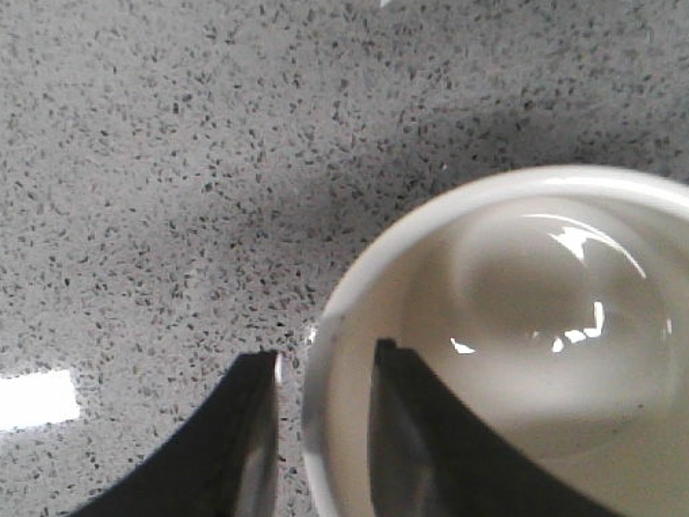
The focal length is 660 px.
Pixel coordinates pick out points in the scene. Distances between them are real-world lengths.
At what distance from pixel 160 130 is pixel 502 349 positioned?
0.432 feet

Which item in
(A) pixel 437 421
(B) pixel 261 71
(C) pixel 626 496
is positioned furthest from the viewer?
(B) pixel 261 71

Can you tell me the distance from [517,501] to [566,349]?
13.4 centimetres

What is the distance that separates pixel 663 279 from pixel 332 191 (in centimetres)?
9.8

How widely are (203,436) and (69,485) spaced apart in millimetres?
186

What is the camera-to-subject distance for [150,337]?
0.230 metres

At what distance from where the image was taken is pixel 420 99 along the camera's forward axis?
0.204 meters

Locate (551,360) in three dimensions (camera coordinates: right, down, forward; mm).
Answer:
(61, 30, 200)

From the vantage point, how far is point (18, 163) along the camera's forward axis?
233 millimetres

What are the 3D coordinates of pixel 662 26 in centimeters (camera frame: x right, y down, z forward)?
(8.9, -6.5, 18.8)

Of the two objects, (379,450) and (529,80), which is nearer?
(379,450)

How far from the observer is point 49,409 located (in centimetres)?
24.1

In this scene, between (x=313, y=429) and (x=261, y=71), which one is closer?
(x=313, y=429)

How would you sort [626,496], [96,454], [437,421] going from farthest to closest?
1. [96,454]
2. [626,496]
3. [437,421]

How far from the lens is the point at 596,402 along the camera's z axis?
0.652 feet

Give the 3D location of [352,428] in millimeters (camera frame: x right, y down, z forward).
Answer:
(2, 35, 140)

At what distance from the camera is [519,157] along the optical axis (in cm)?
19.9

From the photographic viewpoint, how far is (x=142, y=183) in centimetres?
22.5

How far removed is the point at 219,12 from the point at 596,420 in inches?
6.74

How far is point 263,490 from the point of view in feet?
0.324

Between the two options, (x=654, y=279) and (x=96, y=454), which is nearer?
(x=654, y=279)

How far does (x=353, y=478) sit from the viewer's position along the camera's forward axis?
0.441 ft

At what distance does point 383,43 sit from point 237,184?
6.5 centimetres
